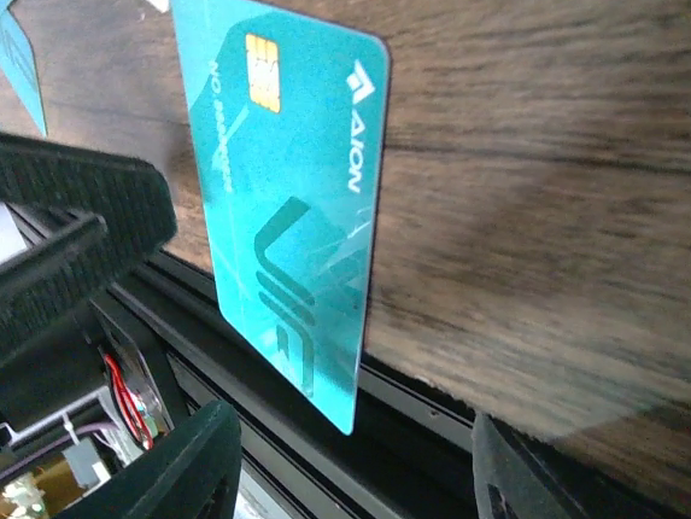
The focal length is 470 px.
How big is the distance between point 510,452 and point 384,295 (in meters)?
0.031

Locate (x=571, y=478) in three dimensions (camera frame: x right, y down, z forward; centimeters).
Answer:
(3.1, 3.0, 6.3)

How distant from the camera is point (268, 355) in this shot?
0.125m

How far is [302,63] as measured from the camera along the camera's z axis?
6.9cm

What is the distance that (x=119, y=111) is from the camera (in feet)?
0.436

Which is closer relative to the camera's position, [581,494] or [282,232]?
[581,494]

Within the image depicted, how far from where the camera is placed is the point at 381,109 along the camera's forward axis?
0.062m

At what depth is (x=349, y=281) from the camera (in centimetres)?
8.4

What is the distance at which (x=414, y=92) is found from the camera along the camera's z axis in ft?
0.188

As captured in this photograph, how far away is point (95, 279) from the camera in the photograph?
0.098 m

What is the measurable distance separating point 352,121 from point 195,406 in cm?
19.3

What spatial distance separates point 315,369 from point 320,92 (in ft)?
0.209

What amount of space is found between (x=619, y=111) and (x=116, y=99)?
0.130 m

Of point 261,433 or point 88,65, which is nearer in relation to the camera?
point 88,65

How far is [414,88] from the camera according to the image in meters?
0.057

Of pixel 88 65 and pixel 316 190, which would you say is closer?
pixel 316 190

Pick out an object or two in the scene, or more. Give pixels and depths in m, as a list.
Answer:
- teal plastic chip card [286,238]: 0.094 m
- brown wooden table [593,214]: 0.047 m

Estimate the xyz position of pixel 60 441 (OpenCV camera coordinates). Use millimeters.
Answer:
(-347, 221, 569)
